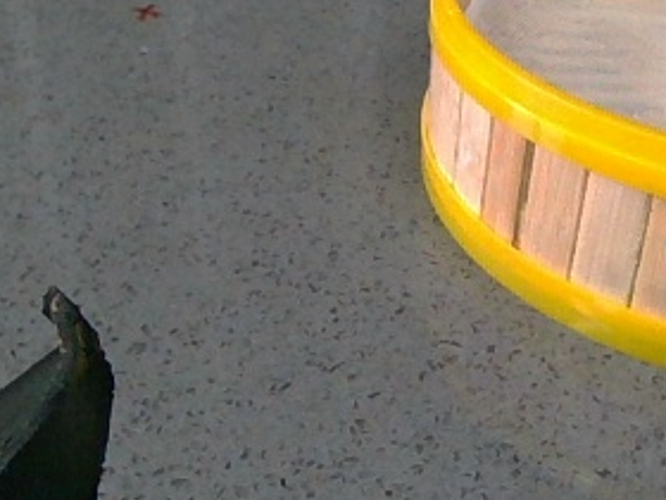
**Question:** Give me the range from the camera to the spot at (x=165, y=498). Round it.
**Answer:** 22cm

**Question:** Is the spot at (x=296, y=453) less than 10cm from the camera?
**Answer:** no

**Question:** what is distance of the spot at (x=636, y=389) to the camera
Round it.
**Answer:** 25cm

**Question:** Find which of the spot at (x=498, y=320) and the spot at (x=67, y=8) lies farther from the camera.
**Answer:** the spot at (x=67, y=8)

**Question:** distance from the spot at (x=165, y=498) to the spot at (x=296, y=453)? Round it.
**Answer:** 3cm

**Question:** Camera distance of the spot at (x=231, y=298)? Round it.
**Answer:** 28cm

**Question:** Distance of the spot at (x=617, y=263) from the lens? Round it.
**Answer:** 25cm

